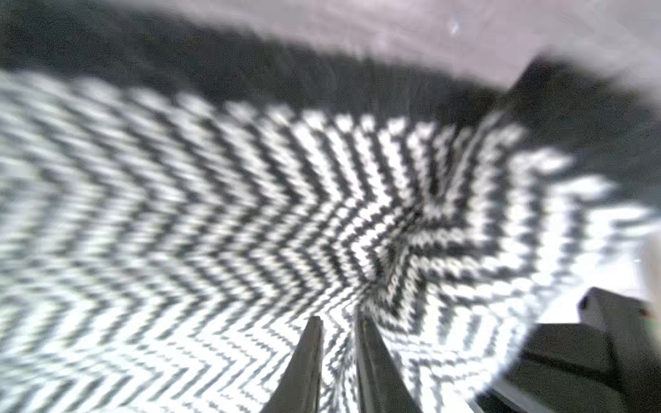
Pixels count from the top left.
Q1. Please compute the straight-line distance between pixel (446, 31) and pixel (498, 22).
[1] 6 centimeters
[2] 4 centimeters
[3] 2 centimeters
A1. 3

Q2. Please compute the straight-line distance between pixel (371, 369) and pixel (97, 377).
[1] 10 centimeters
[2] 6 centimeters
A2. 1

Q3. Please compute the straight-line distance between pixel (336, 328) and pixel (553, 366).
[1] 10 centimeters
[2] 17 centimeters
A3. 1

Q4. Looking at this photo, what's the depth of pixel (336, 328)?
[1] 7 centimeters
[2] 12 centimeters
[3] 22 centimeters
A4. 2

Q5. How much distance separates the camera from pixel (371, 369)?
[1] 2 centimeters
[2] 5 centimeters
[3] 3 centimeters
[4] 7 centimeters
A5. 4

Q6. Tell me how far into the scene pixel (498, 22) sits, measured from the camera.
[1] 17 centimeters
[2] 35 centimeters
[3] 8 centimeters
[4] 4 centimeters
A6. 3

